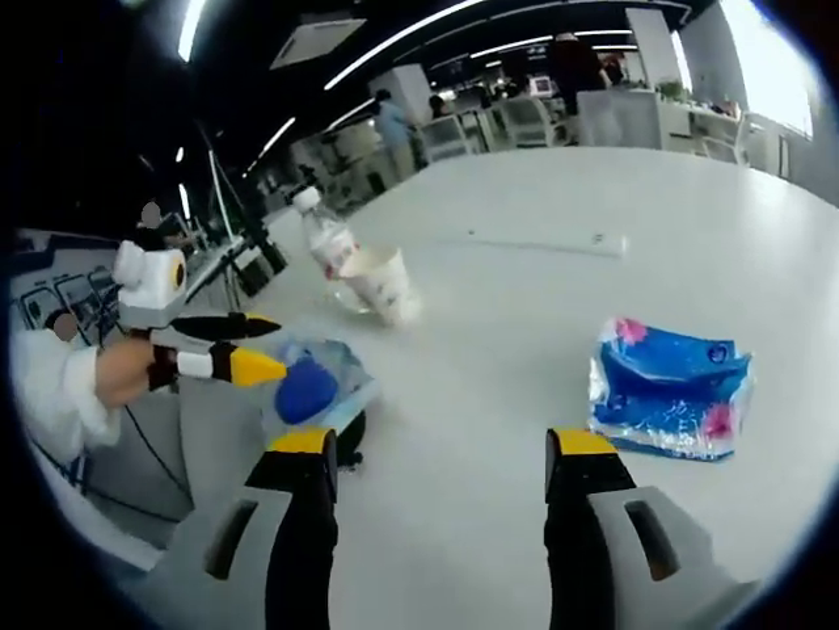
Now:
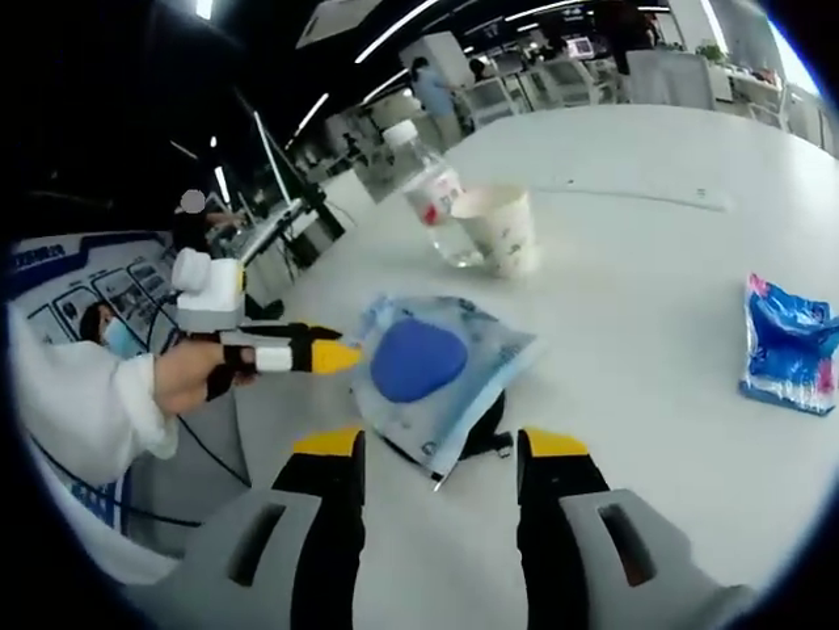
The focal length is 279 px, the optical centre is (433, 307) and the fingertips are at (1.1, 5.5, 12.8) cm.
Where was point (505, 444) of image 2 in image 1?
[355, 461]
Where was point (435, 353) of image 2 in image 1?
[312, 386]
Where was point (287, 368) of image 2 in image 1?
[208, 374]
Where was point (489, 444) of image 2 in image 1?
[346, 460]
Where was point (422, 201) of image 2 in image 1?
[322, 258]
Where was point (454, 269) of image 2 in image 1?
[353, 315]
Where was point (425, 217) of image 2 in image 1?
[325, 271]
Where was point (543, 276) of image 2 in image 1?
[417, 325]
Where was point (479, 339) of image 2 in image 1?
[344, 378]
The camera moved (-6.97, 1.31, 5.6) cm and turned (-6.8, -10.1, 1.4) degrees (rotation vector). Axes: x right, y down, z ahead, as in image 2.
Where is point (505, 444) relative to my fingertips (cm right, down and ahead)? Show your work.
In image 1: (355, 461)
Lens distortion: too large to triangulate
Depth ~ 15.9 cm
Right of the camera ~ 4.6 cm
Down from the camera ~ 8.8 cm
From the fingertips = (right, down, depth) - fingertips = (4.6, 8.8, 15.9) - (1.1, 5.5, 12.8) = (3.5, 3.3, 3.1) cm
Between the fingers? no
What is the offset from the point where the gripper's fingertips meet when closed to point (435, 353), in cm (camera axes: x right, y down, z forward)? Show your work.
In image 1: (312, 386)
Lens distortion: too large to triangulate
Depth ~ 20.8 cm
Right of the camera = (x - centre x) * depth / focal length = (435 - 433) * 20.8 / 279 = 0.1 cm
Down from the camera = (y - centre y) * depth / focal length = (353 - 307) * 20.8 / 279 = 3.4 cm
From the fingertips = (right, down, depth) - fingertips = (0.1, 3.4, 20.8) - (1.1, 5.5, 12.8) = (-1.0, -2.1, 8.0) cm
Between the fingers? no
